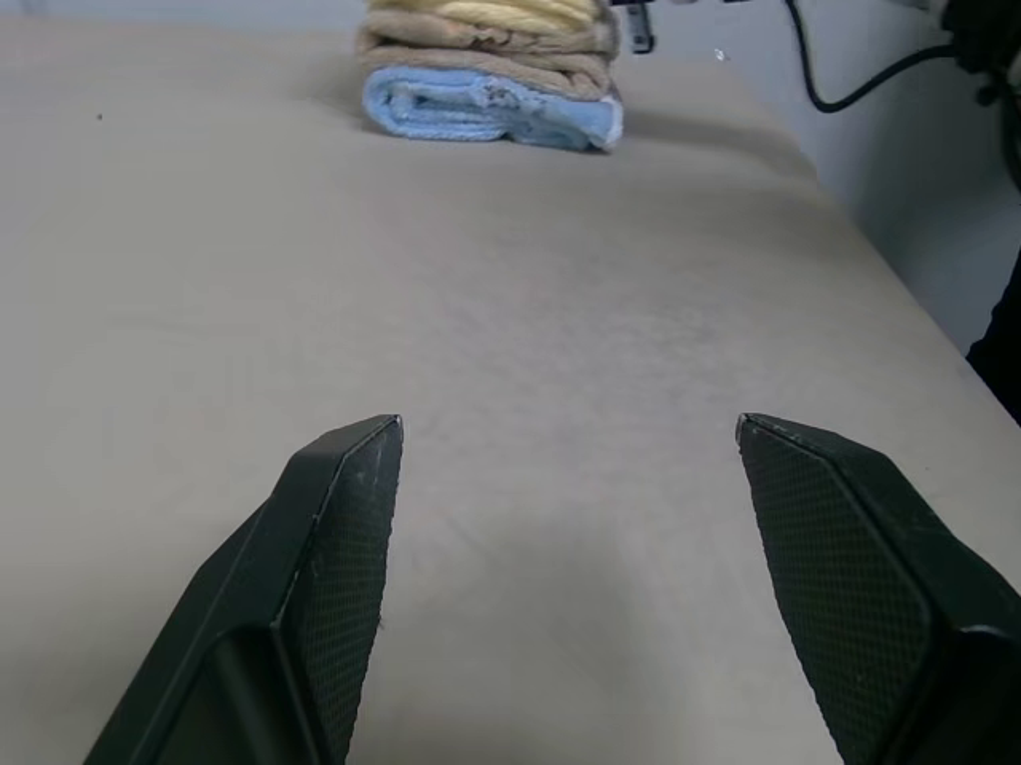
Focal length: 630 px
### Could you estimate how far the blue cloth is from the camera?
39.1 cm.

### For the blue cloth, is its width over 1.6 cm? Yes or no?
Yes.

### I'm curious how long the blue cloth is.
16.2 cm.

